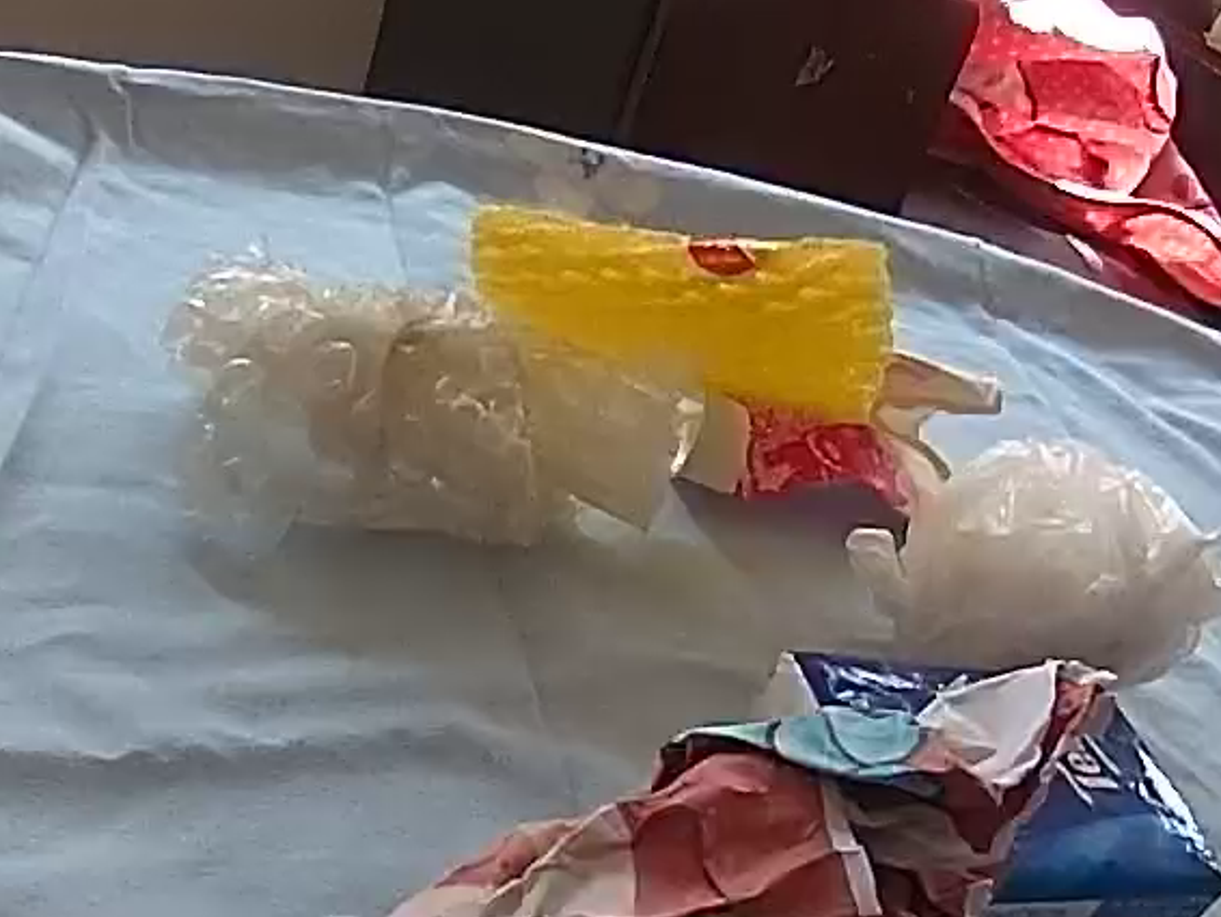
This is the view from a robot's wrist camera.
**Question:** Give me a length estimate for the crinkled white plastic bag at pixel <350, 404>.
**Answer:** 9.2 centimetres

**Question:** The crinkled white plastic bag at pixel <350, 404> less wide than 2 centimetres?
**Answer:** No

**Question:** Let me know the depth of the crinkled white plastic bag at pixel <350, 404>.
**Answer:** 23.3 centimetres

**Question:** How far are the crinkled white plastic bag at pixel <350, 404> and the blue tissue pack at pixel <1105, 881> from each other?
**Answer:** 15.2 centimetres

